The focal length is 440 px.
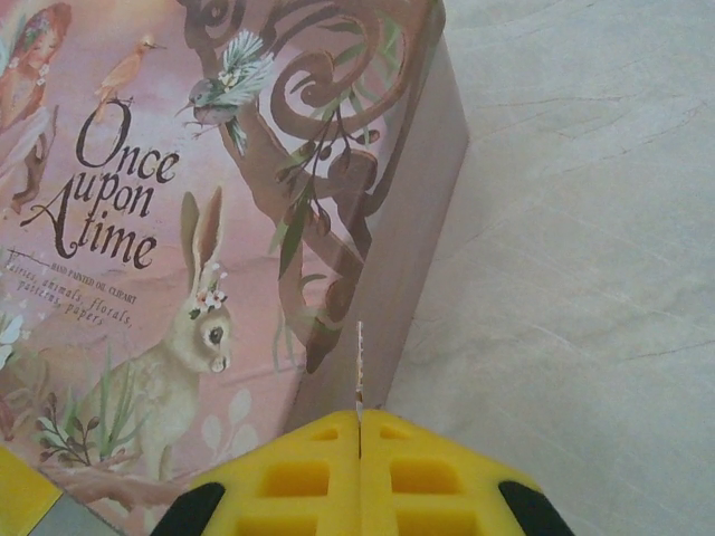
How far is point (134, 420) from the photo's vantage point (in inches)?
4.87

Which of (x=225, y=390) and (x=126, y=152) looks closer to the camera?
(x=225, y=390)

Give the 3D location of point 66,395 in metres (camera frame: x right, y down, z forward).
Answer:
(-0.090, 0.040, 0.137)

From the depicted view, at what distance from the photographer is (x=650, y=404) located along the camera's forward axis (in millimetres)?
148

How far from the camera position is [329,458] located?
2.82 inches

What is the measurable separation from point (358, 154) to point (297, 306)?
4.4 centimetres

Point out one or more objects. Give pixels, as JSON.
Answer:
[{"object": "key", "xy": [359, 363]}]

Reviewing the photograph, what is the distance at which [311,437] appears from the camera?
0.079 m

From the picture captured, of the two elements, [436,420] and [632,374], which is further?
[436,420]

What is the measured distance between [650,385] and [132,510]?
166mm

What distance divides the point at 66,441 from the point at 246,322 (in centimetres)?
7.1

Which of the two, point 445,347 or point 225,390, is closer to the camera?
point 225,390

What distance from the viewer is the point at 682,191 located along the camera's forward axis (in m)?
0.160

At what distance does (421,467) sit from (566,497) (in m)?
0.111

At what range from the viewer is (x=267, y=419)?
111 millimetres

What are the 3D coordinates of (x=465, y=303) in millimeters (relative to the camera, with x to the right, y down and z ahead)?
(46, 14, 180)

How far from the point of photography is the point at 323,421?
8.5 cm

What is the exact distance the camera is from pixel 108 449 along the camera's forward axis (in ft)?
0.409
